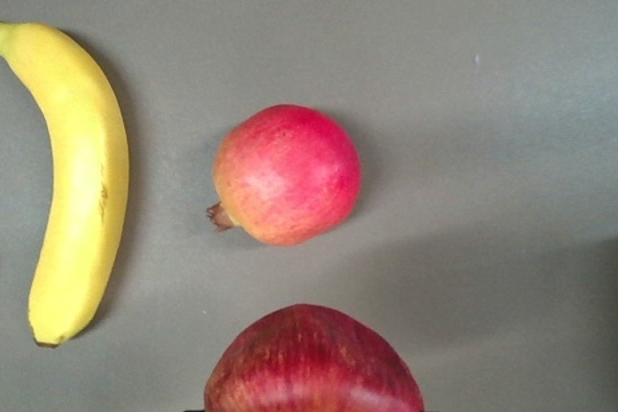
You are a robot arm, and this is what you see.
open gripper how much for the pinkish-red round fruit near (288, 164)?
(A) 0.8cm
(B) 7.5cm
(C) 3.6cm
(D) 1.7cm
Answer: B
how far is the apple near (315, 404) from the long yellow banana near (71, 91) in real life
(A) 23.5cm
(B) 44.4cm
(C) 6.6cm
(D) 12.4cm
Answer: A
